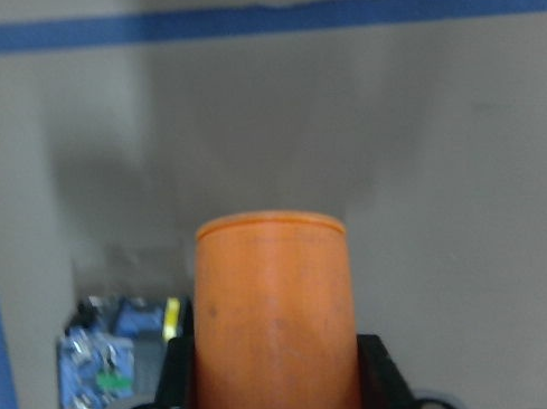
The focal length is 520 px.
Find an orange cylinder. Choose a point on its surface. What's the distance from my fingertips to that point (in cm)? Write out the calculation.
Where the fingertips would meet: pixel (272, 365), depth ≈ 16.0 cm
Orange cylinder: pixel (275, 325), depth ≈ 13.1 cm
Forward = object depth − fingertip depth = 13.1 − 16.0 = -2.9 cm
Right of the fingertips ≈ -0.1 cm
Down from the fingertips ≈ -2.1 cm
Total distance = √(forward² + right² + down²) = √((-2.9)² + (-0.1)² + (-2.1)²) = 3.6 cm
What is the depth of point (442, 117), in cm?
18.7
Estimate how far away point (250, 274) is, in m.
0.136
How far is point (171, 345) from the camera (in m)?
0.153
